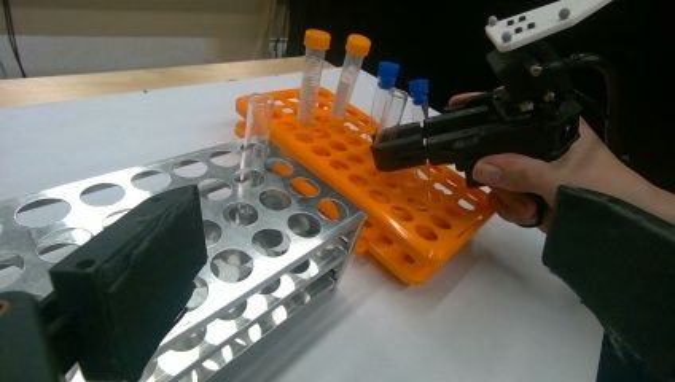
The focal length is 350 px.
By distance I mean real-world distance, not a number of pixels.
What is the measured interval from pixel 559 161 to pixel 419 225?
0.101 meters

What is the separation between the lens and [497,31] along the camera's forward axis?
8.88 inches

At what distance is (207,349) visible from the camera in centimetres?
15.3

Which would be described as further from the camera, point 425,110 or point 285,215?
point 425,110

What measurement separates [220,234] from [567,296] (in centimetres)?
30.5

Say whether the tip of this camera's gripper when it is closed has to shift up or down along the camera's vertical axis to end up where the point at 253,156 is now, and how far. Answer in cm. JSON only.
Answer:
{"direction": "up", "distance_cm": 2.4}

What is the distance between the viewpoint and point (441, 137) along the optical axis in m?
0.254

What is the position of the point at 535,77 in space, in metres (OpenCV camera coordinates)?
(0.124, -0.071, 0.215)

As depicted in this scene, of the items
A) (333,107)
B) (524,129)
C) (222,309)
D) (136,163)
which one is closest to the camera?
(222,309)

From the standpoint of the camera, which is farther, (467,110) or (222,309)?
(467,110)

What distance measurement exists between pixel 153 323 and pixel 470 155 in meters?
0.216

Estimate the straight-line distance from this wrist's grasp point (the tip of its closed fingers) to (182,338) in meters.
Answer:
0.088

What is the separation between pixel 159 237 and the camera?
0.068m

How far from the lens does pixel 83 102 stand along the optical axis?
1.148ft

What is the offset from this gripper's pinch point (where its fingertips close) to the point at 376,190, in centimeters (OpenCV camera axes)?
(2.1, -0.3, 16.3)

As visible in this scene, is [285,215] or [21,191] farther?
[21,191]

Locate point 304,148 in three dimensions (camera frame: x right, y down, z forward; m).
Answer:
(-0.027, -0.036, 0.293)

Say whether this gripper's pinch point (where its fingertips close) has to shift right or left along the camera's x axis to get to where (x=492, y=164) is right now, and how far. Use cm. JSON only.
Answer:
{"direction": "right", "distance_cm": 9.2}

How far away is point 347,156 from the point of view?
305 millimetres

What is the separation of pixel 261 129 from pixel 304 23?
4.635 ft

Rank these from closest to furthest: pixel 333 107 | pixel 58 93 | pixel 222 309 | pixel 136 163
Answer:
1. pixel 222 309
2. pixel 136 163
3. pixel 333 107
4. pixel 58 93

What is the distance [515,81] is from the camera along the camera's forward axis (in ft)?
0.743

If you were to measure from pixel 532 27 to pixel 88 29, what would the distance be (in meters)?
1.626

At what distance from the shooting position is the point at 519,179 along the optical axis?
22.5 cm

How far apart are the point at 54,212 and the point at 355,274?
220mm

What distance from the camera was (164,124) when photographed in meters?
0.356

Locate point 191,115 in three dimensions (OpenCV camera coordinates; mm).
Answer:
(-161, -84, 383)
